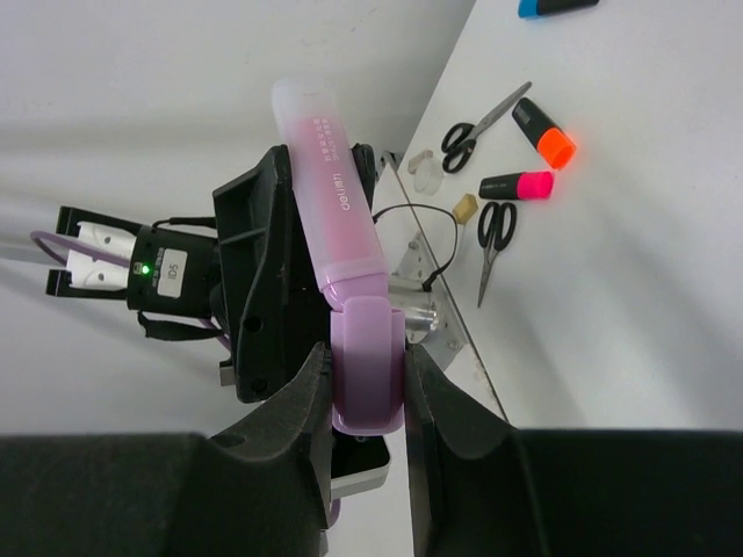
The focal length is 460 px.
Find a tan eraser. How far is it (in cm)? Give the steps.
Position in the image: (464, 209)
Edge pixels: (456, 220), (475, 196)
Size in pixels = √((475 - 456)² + (220 - 196)²) = 31 px
True size ≈ 3.5 cm
Distance from the camera = focal length · true size / size in pixels = 460 · 3.5 / 31 = 51.9 cm
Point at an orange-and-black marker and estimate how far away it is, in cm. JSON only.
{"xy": [543, 130], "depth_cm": 42.7}
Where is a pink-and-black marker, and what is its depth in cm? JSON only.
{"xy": [517, 183], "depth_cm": 44.7}
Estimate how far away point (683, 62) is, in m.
0.325
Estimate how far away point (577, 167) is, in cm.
40.1
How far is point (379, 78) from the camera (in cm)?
74.5
